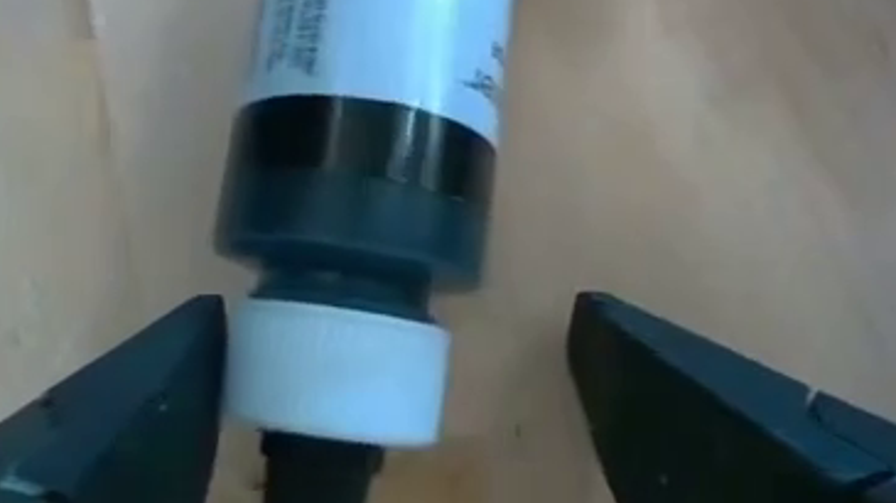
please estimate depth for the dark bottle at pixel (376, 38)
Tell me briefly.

Somewhere near 8.8 cm.

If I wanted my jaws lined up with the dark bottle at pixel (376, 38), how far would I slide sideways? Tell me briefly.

About 0.7 cm left, I think.

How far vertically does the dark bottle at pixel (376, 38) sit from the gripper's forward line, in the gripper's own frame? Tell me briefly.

Just 4.2 cm up.

